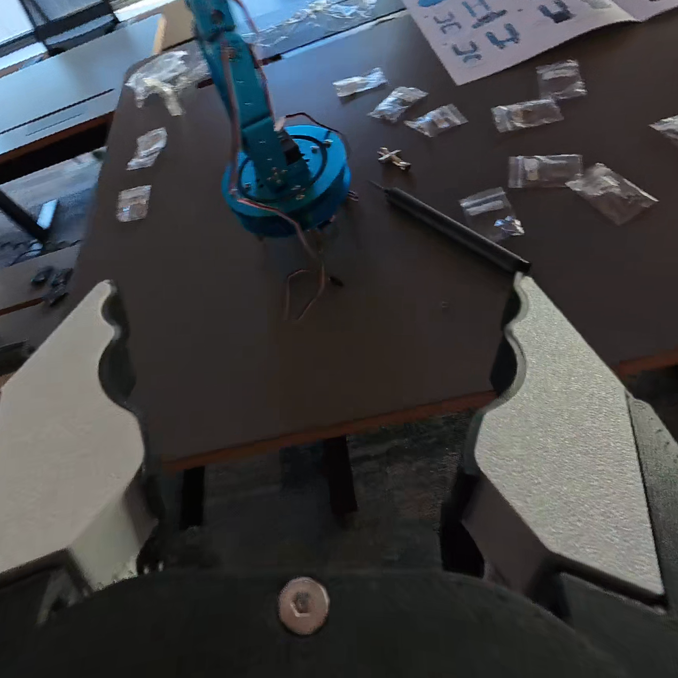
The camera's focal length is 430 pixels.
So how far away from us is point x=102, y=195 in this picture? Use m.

0.560m

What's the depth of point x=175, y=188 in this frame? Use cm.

53.3cm

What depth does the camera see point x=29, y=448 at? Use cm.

7.2cm

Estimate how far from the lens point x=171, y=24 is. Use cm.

270.3cm

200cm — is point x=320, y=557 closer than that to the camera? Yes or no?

yes

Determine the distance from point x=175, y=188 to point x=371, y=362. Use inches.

14.4in

